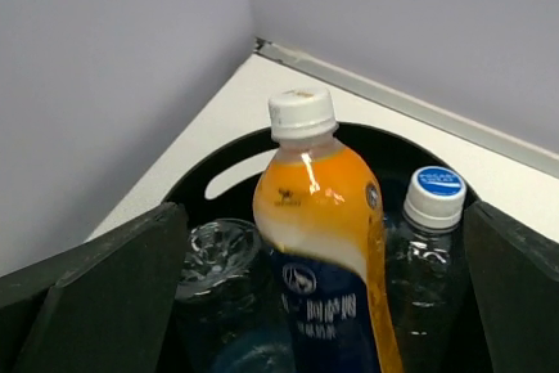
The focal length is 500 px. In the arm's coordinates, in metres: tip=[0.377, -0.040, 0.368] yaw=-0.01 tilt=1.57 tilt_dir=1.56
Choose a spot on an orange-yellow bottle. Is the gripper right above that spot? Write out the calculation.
Orange-yellow bottle: at (319, 212)
Spot straight below the gripper: (313, 333)
Error right in the image ≈ 0.000 m
Error up in the image ≈ 0.027 m
Image right, in the arm's axes = (cos(yaw), sin(yaw)) = (cos(-0.01), sin(-0.01)) = (1.000, -0.010)
Image up, in the arm's axes = (-sin(yaw), cos(yaw)) = (0.010, 1.000)
Move = error right * image right + error up * image up = 0.000 * (1.000, -0.010) + 0.027 * (0.010, 1.000) = (0.000, 0.027) m
Goal = tip + move = (0.377, -0.040) + (0.000, 0.027) = (0.377, -0.013) m
Length of the move = sqrt(0.000^2 + 0.027^2) = 0.027 m
Lined up (within 0.02 m)? 0.027 >= 0.02, so no
